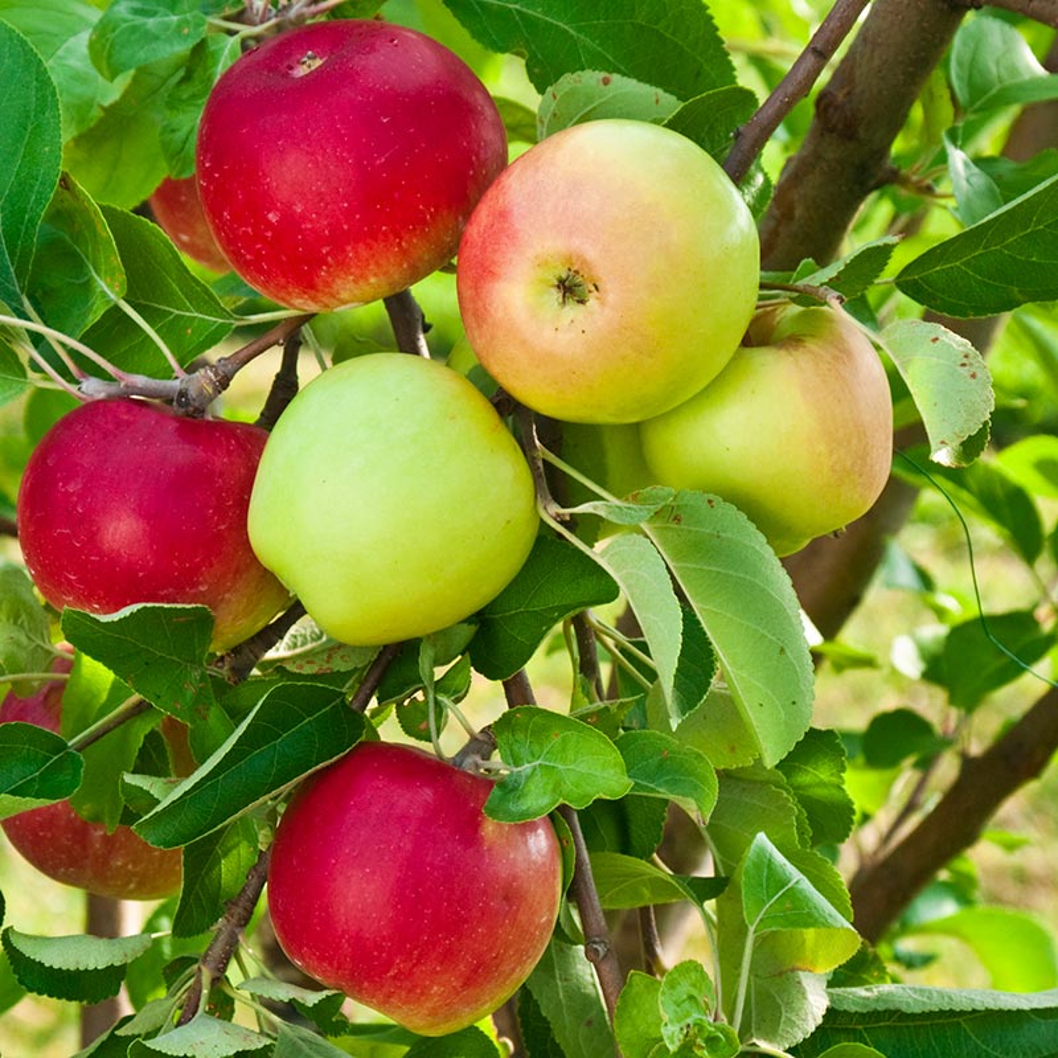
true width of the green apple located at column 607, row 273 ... 7.4cm
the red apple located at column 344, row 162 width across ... 7.7cm
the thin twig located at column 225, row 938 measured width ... 0.7cm
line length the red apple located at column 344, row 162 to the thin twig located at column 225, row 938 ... 20.3cm
